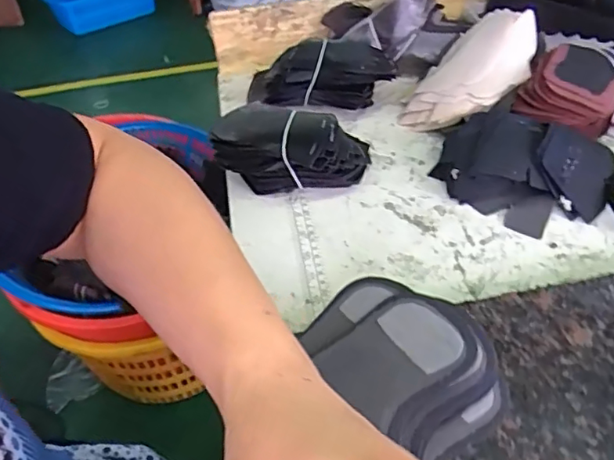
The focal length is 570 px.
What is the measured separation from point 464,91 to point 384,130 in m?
0.096

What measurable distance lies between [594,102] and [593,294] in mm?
209

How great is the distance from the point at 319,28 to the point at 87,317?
63.0 centimetres

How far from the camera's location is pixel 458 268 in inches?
19.06

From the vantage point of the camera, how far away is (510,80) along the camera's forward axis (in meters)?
0.583

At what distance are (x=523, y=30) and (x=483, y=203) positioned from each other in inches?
8.09

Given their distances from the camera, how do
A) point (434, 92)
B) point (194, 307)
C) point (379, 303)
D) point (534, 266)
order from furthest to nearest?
point (434, 92) → point (534, 266) → point (379, 303) → point (194, 307)

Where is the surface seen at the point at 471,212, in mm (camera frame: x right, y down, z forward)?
(153, -16, 532)

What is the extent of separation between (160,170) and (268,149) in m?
0.210

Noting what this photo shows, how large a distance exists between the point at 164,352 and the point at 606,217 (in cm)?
87.4

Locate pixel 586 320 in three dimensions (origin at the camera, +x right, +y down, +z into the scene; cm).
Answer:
(20.2, 6.5, 40.9)

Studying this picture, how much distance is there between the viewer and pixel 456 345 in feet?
1.162

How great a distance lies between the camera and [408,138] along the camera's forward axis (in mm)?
631

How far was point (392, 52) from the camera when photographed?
0.675m

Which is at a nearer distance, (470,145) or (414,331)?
(414,331)

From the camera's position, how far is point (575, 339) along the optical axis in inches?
15.71

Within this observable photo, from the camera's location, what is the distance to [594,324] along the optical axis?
1.333ft

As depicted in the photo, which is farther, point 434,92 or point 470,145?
point 434,92

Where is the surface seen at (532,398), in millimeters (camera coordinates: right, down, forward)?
(146, 109, 368)

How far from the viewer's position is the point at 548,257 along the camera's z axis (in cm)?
48.7

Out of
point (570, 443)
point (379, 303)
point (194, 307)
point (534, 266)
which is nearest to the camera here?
point (194, 307)

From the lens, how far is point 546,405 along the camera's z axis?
363mm

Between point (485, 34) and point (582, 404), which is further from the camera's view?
point (485, 34)
